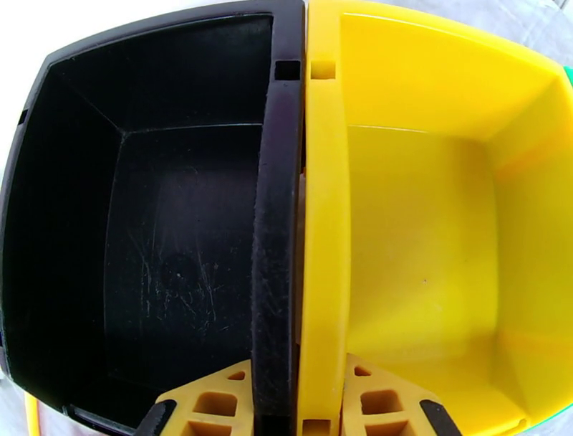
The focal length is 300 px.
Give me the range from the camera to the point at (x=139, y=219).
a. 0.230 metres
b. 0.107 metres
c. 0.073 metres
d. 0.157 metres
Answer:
d. 0.157 metres
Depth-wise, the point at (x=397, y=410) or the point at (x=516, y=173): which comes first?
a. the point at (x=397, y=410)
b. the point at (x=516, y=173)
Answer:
a. the point at (x=397, y=410)
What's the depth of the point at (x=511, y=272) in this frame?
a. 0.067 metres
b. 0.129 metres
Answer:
b. 0.129 metres
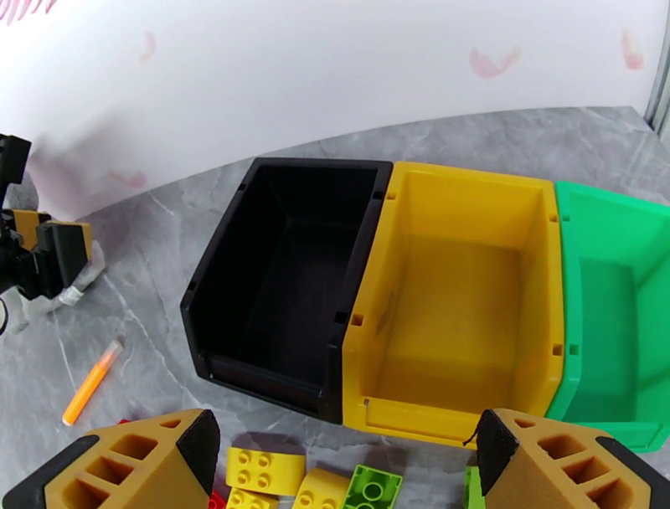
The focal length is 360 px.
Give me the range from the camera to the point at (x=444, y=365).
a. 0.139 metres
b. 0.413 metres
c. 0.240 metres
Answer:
c. 0.240 metres
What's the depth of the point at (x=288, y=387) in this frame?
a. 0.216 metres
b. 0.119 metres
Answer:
a. 0.216 metres
